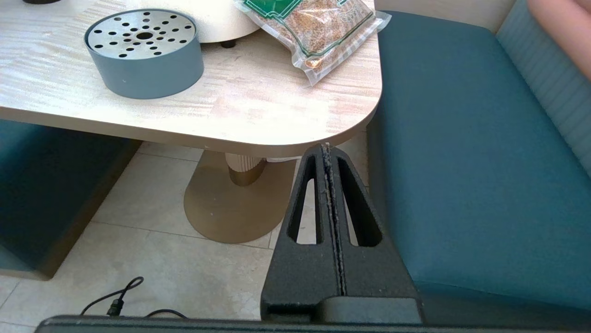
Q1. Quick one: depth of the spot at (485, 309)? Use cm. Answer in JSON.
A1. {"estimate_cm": 53.6}

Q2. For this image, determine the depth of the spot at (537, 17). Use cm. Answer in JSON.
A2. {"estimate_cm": 84.0}

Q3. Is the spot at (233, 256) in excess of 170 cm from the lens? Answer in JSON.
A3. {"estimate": false}

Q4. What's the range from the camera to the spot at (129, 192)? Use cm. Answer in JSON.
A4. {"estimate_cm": 104.2}

